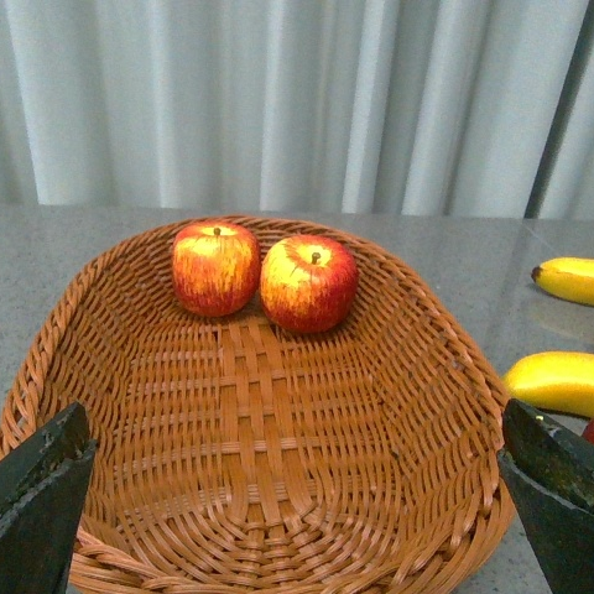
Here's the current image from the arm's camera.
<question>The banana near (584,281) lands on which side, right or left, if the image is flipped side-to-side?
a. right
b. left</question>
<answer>b</answer>
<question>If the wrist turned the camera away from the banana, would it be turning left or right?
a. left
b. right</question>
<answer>a</answer>
